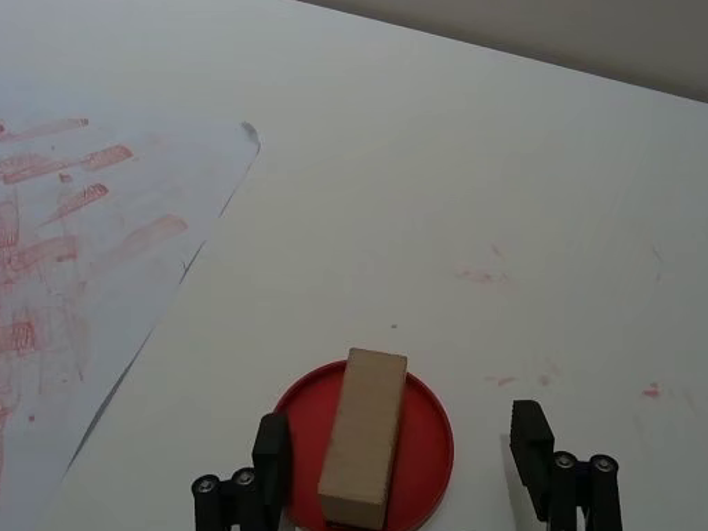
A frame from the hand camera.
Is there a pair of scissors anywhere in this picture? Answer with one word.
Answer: No
Out of the spot at <576, 91> and the spot at <584, 426>, which is closer in?
Answer: the spot at <584, 426>
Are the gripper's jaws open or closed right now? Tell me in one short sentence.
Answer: The gripper is open, with its two black jaws spread apart.
what depth is the pale tan wooden stamp block located at <363, 436> at
Answer: 16.0 cm
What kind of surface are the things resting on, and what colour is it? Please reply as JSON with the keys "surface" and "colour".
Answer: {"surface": "flat tabletop", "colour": "white"}
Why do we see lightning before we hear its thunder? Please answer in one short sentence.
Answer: Light travels much faster than sound, so the flash reaches us first.
In this picture, how far from the camera is the spot at <617, 189>?
Answer: 26.7 cm
Estimate the distance that separates the spot at <617, 189> and the pale tan wooden stamp block located at <363, 436>.
Answer: 19.1 cm
